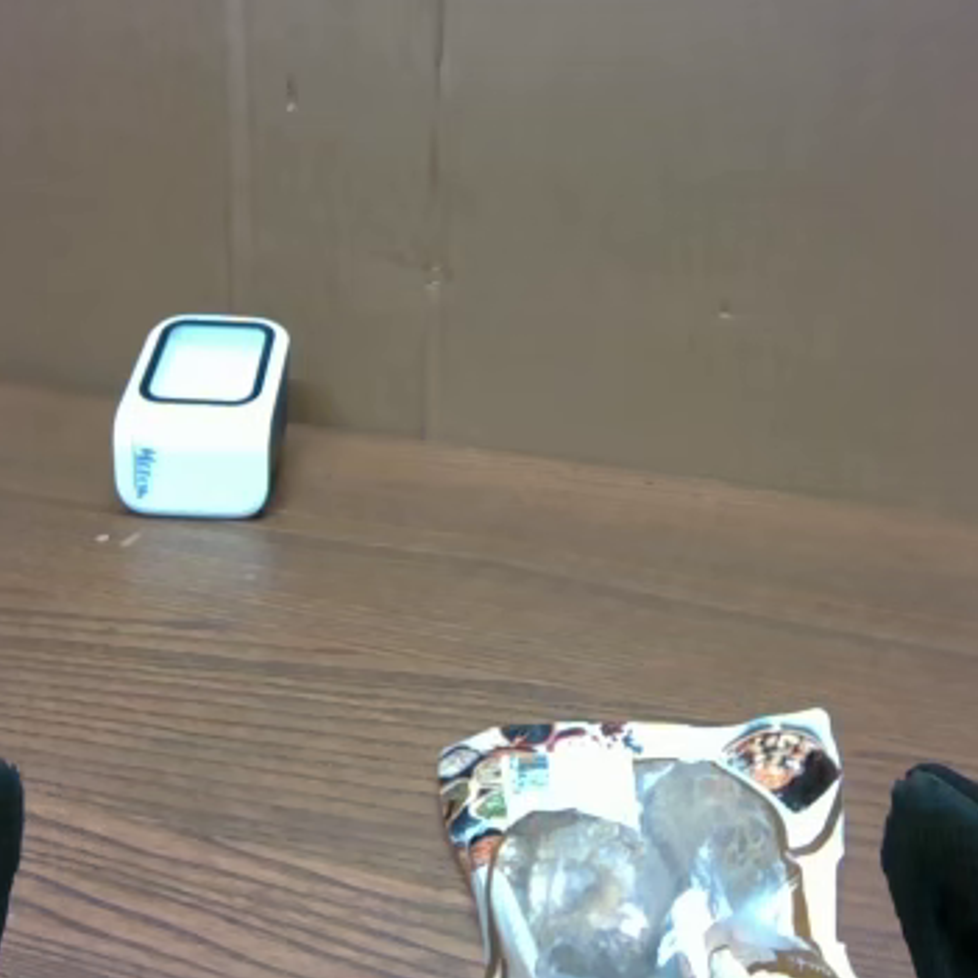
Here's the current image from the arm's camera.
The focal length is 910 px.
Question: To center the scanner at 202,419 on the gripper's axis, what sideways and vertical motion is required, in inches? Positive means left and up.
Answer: [5.8, -4.4]

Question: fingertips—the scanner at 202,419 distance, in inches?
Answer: 17.6

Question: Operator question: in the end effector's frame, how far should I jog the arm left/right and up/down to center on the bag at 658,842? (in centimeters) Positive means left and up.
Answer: [-6.4, -15.8]

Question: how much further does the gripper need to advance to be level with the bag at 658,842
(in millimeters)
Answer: 144

